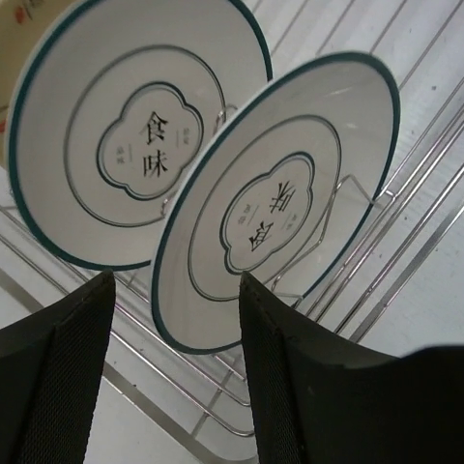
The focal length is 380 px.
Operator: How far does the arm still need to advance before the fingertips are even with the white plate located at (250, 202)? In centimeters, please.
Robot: 5.4 centimeters.
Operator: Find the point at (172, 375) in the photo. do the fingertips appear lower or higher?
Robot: Higher.
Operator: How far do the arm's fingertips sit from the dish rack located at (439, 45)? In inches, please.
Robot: 10.4 inches.
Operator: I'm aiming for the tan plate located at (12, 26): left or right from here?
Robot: Left.
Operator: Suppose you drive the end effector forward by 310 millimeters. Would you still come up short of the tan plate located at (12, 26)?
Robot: No.
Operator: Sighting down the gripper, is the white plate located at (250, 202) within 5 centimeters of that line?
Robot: Yes.
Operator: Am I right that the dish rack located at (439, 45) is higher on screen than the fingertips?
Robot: Yes.
